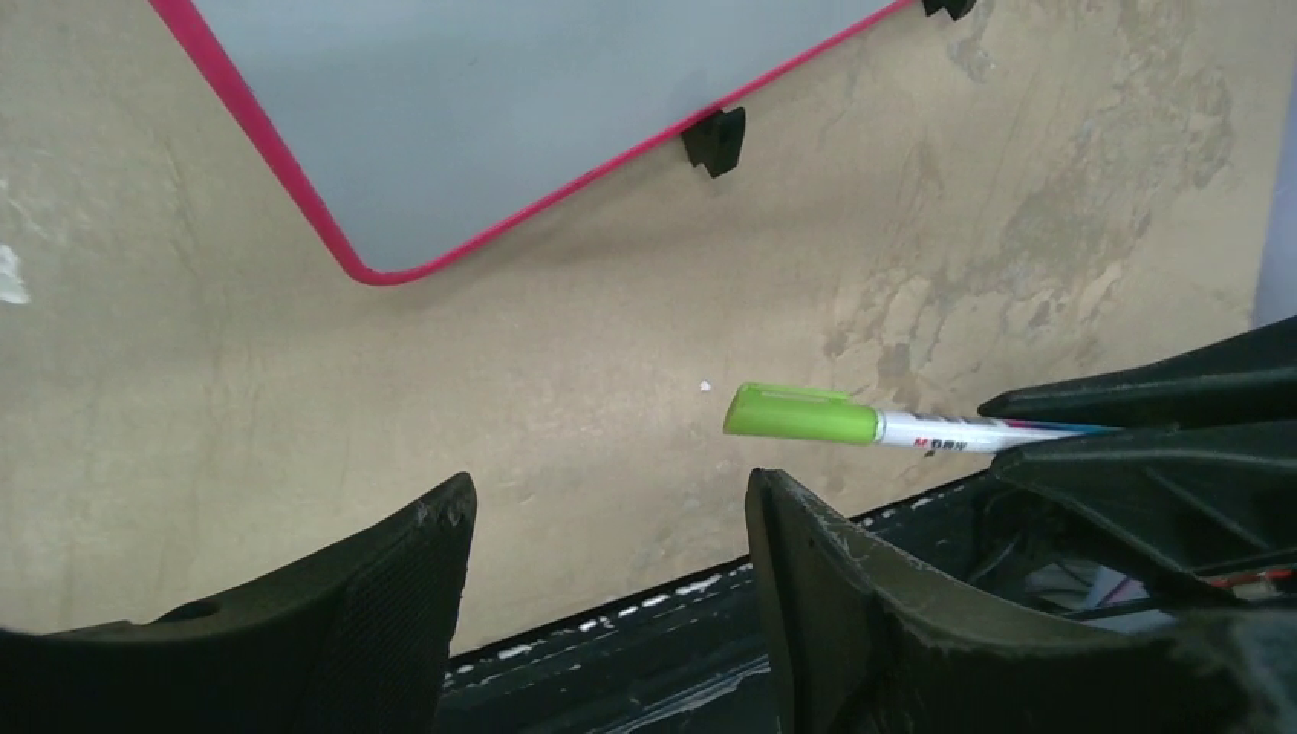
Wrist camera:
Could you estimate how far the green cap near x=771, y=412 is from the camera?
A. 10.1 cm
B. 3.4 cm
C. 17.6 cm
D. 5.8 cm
C
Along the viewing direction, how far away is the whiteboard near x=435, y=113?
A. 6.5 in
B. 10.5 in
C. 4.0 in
A
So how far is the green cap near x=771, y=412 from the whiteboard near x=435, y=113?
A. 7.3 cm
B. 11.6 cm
B
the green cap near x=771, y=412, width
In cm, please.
1.3 cm
